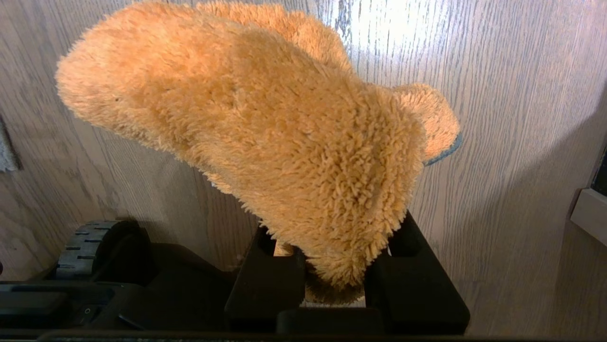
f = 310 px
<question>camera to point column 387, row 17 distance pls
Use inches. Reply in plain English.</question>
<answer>Along the camera's viewing axis, point column 387, row 17 is 15.6 in out.</answer>
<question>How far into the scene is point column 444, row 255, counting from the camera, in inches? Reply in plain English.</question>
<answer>The z-distance from the camera to point column 444, row 255 is 21.3 in.</answer>
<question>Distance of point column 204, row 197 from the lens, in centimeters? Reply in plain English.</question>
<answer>From the viewpoint of this photo, point column 204, row 197 is 50.5 cm away.</answer>
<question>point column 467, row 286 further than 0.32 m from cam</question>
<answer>yes</answer>
